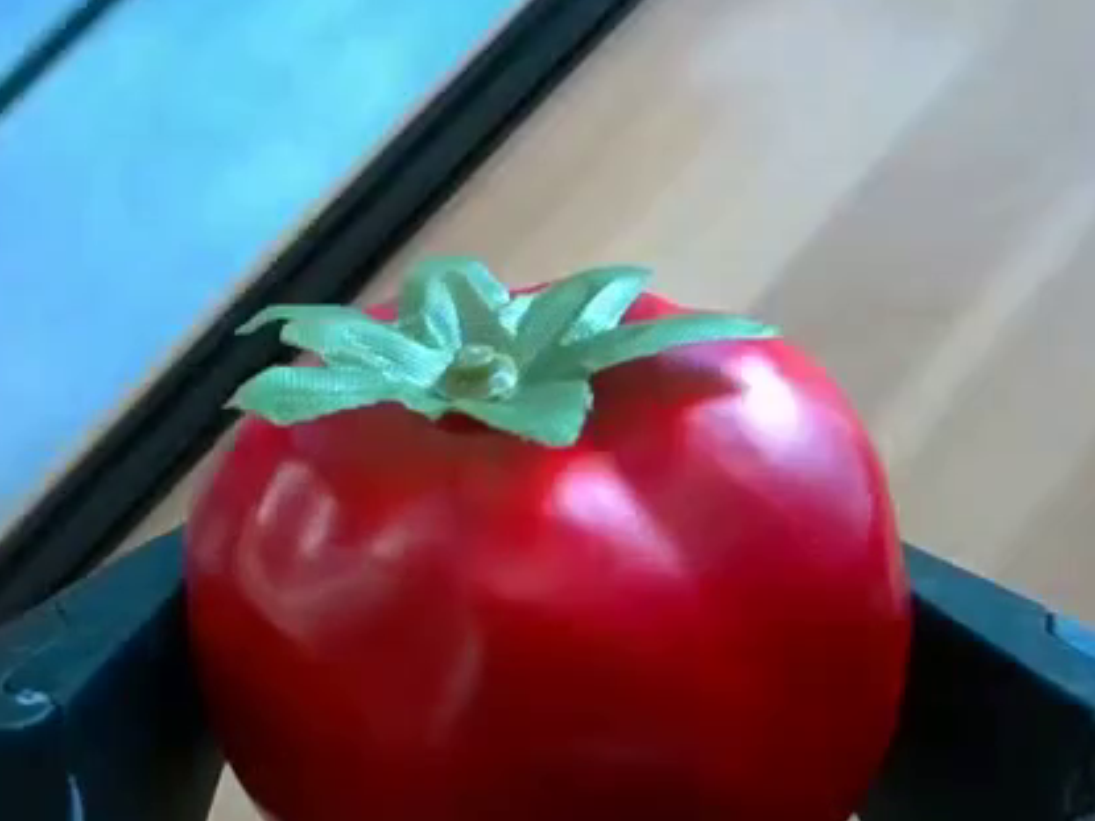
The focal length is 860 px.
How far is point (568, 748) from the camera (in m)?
0.065
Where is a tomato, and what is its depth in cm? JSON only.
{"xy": [555, 642], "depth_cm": 6.4}
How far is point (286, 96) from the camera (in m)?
1.380
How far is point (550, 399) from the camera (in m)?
0.074
